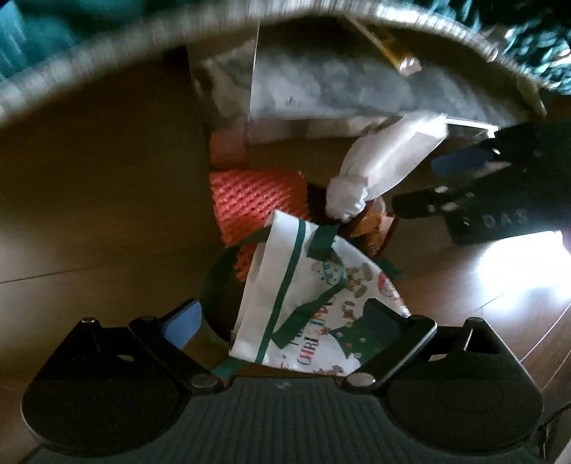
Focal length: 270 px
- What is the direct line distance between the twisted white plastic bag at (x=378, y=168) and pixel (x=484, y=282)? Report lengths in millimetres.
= 262
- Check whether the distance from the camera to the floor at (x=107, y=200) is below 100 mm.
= No.
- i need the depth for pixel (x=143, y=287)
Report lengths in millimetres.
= 214
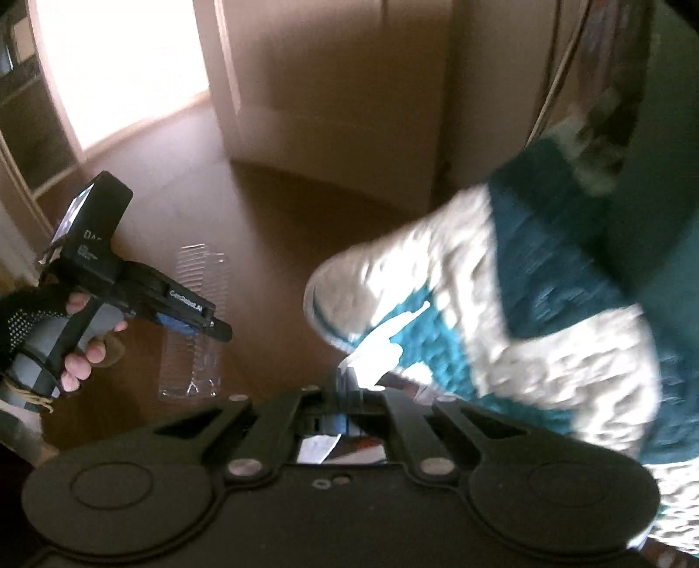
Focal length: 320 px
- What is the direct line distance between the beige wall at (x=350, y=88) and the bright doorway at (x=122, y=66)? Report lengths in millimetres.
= 1579
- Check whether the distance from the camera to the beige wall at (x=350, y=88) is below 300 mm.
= No.
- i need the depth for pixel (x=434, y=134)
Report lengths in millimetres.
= 612
